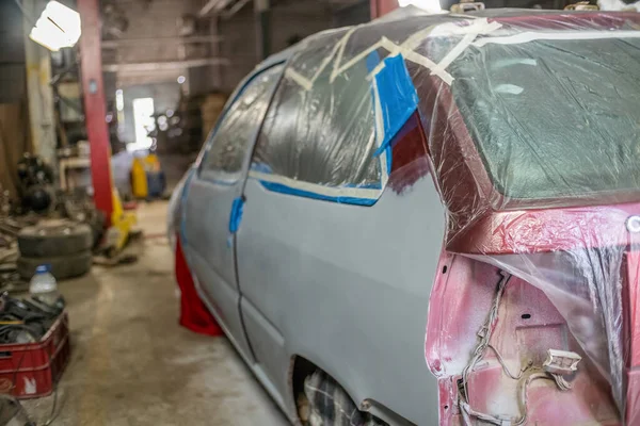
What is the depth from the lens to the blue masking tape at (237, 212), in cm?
276.2
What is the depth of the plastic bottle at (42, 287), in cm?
397.3
